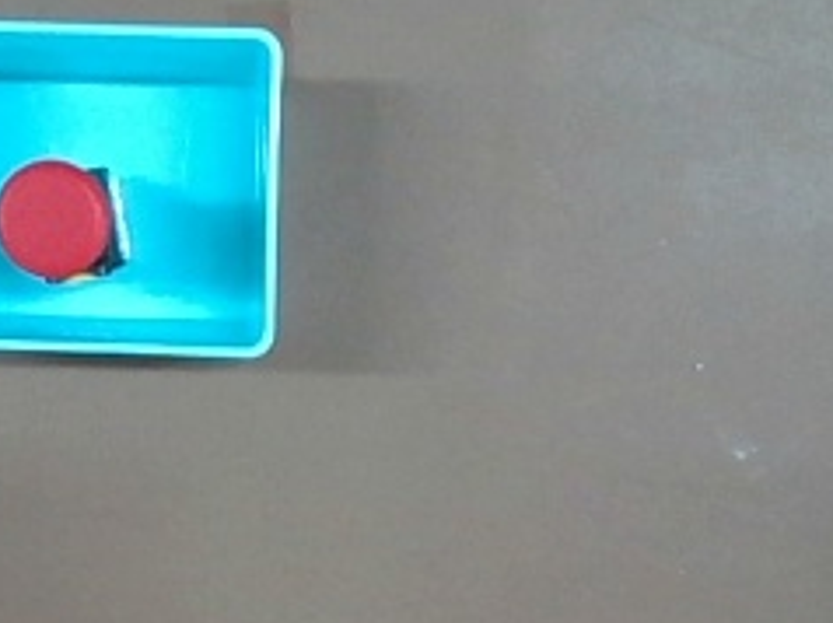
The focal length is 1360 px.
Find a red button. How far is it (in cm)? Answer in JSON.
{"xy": [54, 208], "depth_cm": 44.5}
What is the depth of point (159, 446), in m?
0.537
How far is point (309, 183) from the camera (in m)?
0.520
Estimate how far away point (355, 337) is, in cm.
53.0
